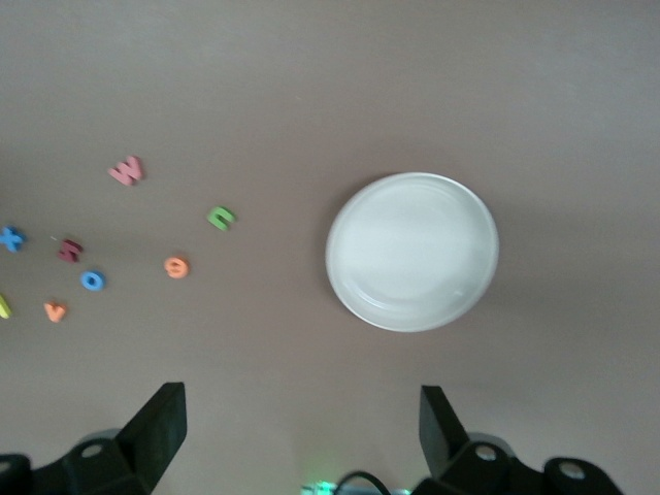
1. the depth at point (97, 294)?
51.1 centimeters
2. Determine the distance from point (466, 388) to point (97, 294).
51.3 centimeters
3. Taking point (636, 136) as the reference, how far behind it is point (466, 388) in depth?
11.7 centimeters
